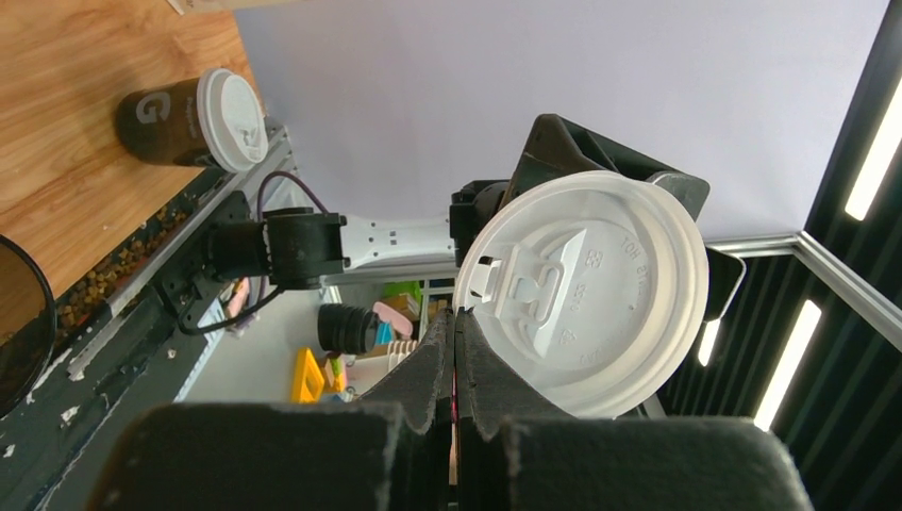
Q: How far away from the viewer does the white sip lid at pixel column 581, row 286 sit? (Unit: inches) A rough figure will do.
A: 7 inches
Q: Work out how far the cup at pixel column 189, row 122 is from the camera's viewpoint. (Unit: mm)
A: 375 millimeters
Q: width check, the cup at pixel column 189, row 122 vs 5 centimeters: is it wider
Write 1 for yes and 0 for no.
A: 1
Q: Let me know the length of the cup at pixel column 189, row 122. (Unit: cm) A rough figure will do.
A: 12 centimeters
